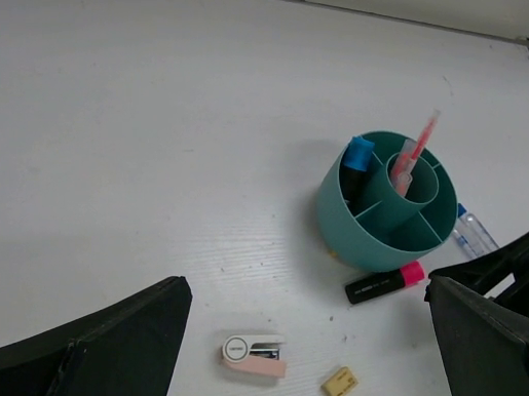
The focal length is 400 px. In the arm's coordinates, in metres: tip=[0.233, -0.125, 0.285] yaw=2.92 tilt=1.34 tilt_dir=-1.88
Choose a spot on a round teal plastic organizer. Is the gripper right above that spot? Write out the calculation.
Round teal plastic organizer: at (393, 230)
Spot straight below the gripper: (218, 371)
Error right in the picture: about 0.173 m
Error up in the picture: about 0.156 m
Picture right, in the arm's axes = (cos(yaw), sin(yaw)) = (cos(2.92), sin(2.92)) = (-0.976, 0.220)
Picture up, in the arm's axes = (-sin(yaw), cos(yaw)) = (-0.220, -0.976)
Move = error right * picture right + error up * picture up = 0.173 * (-0.976, 0.220) + 0.156 * (-0.220, -0.976) = (-0.203, -0.114) m
New position = tip + move = (0.233, -0.125) + (-0.203, -0.114) = (0.030, -0.239) m
Length of the move = sqrt((-0.203)^2 + (-0.114)^2) = 0.233 m
Lined up (within 0.02 m)? 0.233 >= 0.02, so no
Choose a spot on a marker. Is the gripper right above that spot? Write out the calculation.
Marker: at (377, 284)
Spot straight below the gripper: (218, 371)
Error right in the picture: about 0.169 m
Error up in the picture: about 0.104 m
Picture right, in the arm's axes = (cos(yaw), sin(yaw)) = (cos(2.92), sin(2.92)) = (-0.976, 0.220)
Picture up, in the arm's axes = (-sin(yaw), cos(yaw)) = (-0.220, -0.976)
Move = error right * picture right + error up * picture up = 0.169 * (-0.976, 0.220) + 0.104 * (-0.220, -0.976) = (-0.188, -0.064) m
New position = tip + move = (0.233, -0.125) + (-0.188, -0.064) = (0.045, -0.189) m
Length of the move = sqrt((-0.188)^2 + (-0.064)^2) = 0.199 m
Lined up (within 0.02 m)? 0.199 >= 0.02, so no
